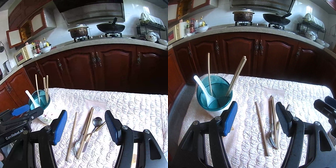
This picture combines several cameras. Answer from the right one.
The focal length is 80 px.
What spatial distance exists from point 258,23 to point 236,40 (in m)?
0.63

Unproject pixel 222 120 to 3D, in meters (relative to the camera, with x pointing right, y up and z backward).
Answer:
(-0.033, -0.040, -0.077)

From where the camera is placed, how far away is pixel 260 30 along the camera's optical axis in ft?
1.88

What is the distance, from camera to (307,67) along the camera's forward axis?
0.80 metres

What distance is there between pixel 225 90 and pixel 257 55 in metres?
0.60

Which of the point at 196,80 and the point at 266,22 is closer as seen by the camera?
the point at 196,80

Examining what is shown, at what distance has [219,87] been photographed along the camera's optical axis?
10.83 inches

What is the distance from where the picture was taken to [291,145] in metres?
0.04

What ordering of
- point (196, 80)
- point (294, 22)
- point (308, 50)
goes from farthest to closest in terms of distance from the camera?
point (294, 22) → point (308, 50) → point (196, 80)

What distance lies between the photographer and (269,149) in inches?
7.97

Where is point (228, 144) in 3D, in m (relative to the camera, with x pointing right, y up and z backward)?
(-0.085, -0.209, -0.209)

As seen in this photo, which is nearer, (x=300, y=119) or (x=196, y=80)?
(x=196, y=80)

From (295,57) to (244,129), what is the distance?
0.84m

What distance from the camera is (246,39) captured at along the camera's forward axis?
2.147 feet

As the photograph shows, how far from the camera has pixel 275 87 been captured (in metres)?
0.38

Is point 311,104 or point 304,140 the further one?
point 311,104

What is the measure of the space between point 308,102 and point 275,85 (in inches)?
8.28

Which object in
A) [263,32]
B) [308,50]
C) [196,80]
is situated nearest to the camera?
[196,80]

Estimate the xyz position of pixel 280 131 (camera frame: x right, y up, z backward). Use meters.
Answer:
(0.105, -0.183, -0.252)

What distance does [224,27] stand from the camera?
947 mm

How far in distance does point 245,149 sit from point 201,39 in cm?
95.5

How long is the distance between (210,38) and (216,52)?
172mm

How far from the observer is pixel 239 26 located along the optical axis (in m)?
0.59
